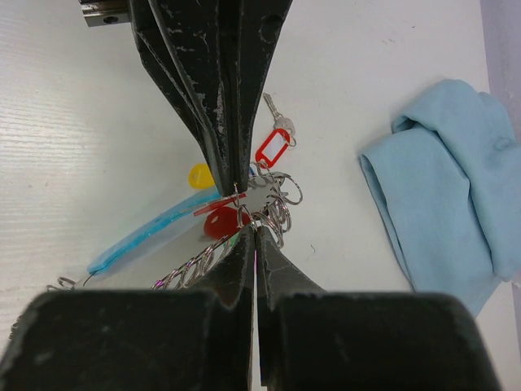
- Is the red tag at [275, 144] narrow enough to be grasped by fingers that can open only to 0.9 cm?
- No.
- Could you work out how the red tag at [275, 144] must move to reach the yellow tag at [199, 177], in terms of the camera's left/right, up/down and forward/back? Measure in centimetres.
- Left 6.9 cm, down 3.5 cm, back 3.9 cm.
